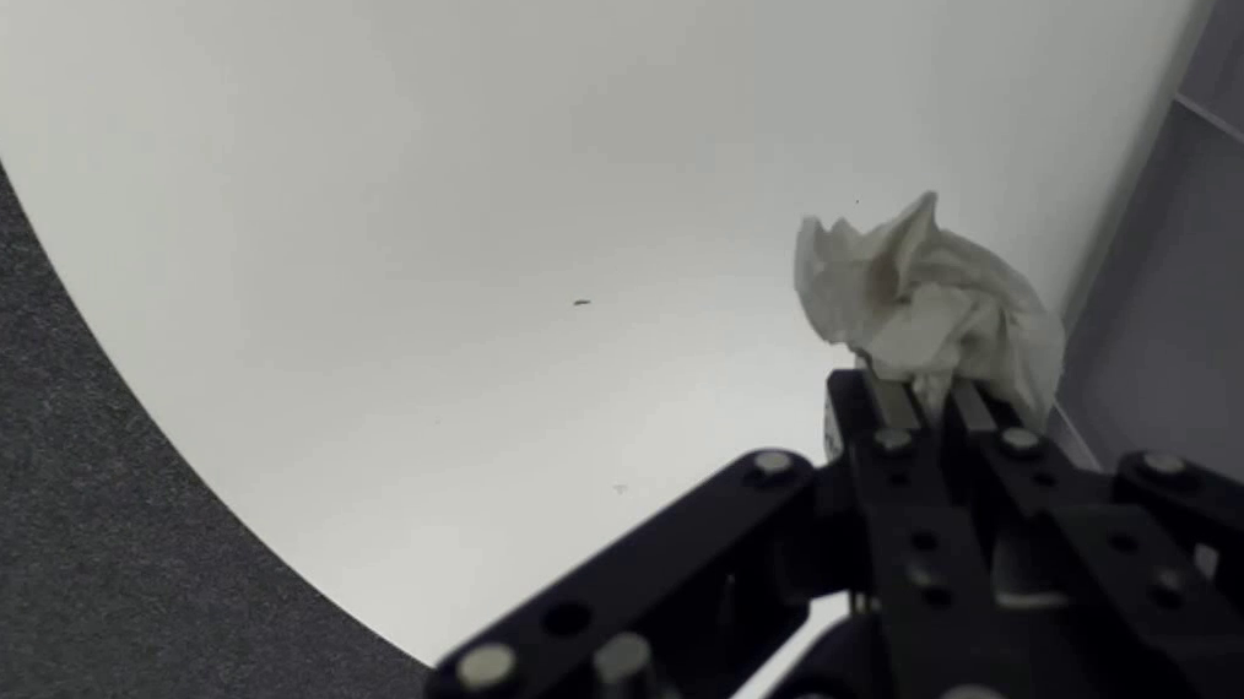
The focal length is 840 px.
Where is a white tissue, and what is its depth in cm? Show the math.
Pixel: (953, 308)
Edges: (876, 373), (990, 253)
Span in the image = √((990 − 876)² + (373 − 253)²) = 166 px
Physical span ≈ 3.1 cm
Distance from the camera = focal length × physical span ÷ span in the image = 840 × 3.1 ÷ 166 = 15.7 cm
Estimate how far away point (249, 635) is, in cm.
164.2
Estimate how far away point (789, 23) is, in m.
0.339
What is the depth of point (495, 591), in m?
0.510
